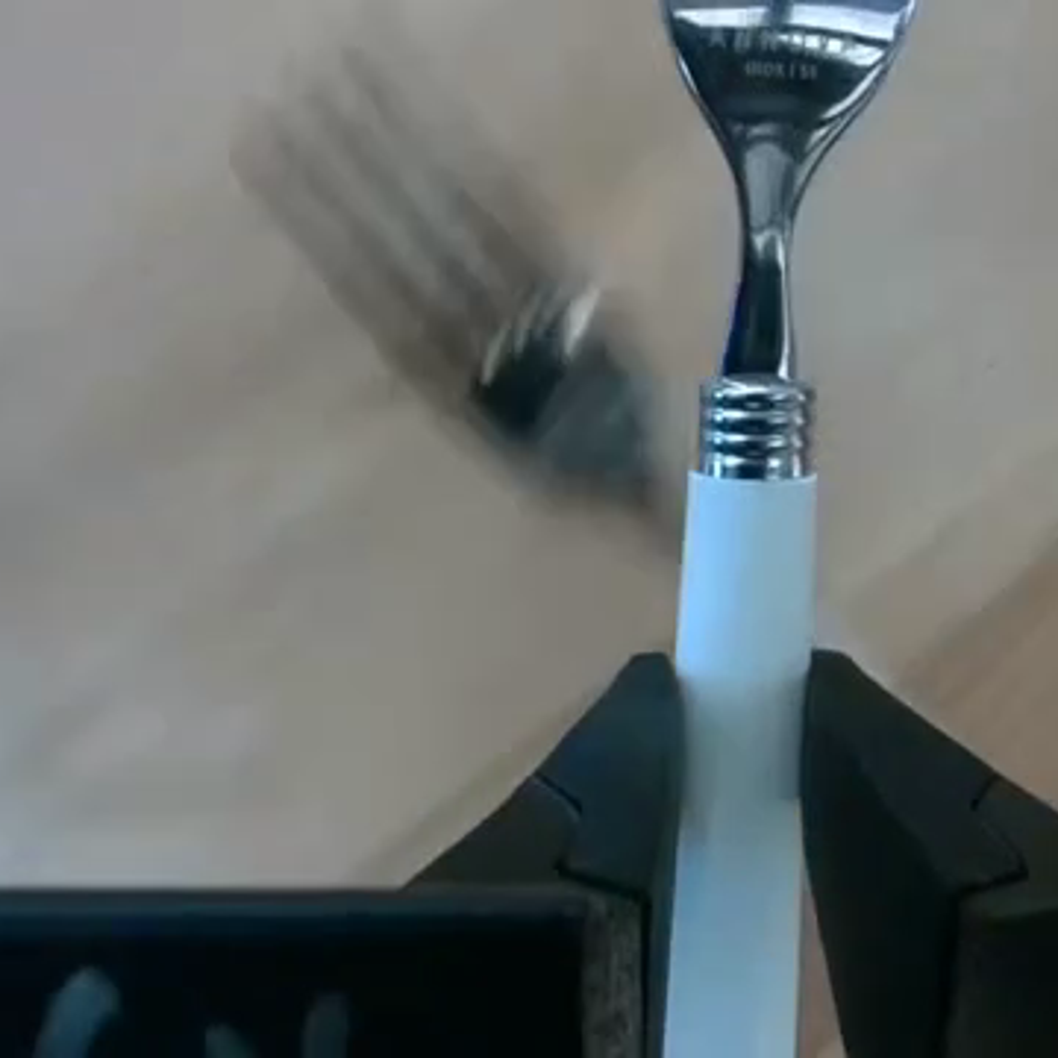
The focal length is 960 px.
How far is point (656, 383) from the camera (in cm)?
12.1
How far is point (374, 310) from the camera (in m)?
0.112
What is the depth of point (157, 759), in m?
0.112
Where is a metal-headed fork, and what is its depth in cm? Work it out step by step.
Pixel: (395, 195)
Edges: (300, 91), (661, 509)
Span in the image = sqrt((661 - 300)^2 + (509 - 91)^2) = 552 px
Physical span ≈ 6.4 cm
Depth = focal length * physical span / span in the image = 960 * 6.4 / 552 = 11.1 cm
